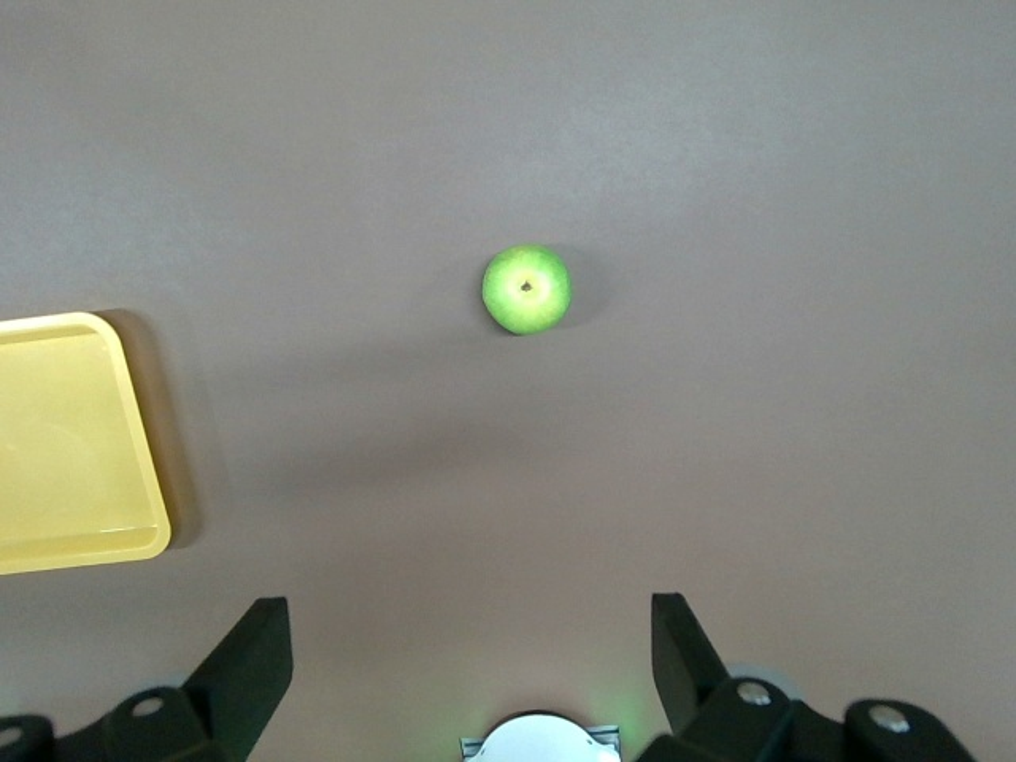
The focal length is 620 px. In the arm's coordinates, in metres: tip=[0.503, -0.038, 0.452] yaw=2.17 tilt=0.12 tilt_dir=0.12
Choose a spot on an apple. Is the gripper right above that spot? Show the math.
Apple: pixel (526, 289)
Where the gripper would land: (521, 342)
Error right in the image ≈ 0.007 m
Error up in the image ≈ 0.056 m
Image right, in the arm's axes = (cos(yaw), sin(yaw)) = (cos(2.17), sin(2.17)) = (-0.564, 0.826)
Image up, in the arm's axes = (-sin(yaw), cos(yaw)) = (-0.826, -0.564)
Move = error right × image right + error up × image up = 0.007 × (-0.564, 0.826) + 0.056 × (-0.826, -0.564) = (-0.050, -0.026) m
Target = tip + move = (0.503, -0.038) + (-0.050, -0.026) = (0.453, -0.064) m
Distance to move = √((-0.050)² + (-0.026)²) = 0.056 m
Lined up (within 0.02 m)? 0.056 ≥ 0.02, so no
